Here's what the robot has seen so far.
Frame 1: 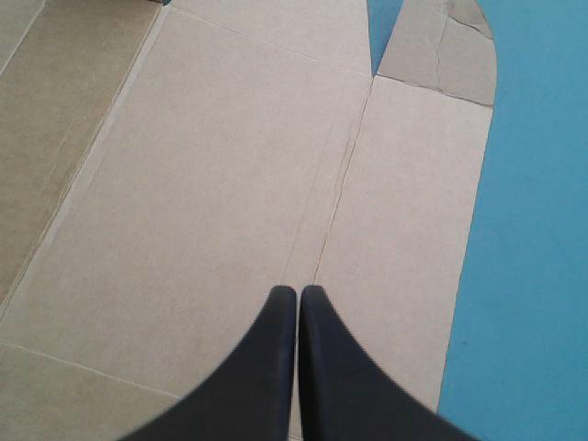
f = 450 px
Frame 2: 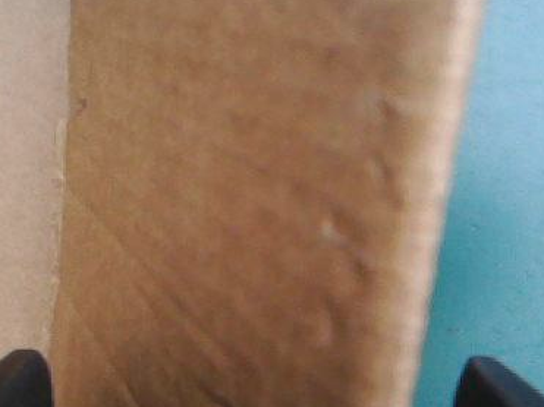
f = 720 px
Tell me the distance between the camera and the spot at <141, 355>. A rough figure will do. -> 5 inches
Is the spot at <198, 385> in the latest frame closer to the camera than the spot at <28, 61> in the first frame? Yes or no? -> yes
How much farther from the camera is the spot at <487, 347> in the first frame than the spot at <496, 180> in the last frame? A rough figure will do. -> 6 inches
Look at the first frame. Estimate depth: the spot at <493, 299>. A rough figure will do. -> 13 inches
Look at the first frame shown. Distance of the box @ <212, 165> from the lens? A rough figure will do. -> 13 inches
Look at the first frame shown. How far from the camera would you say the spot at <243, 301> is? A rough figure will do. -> 12 inches
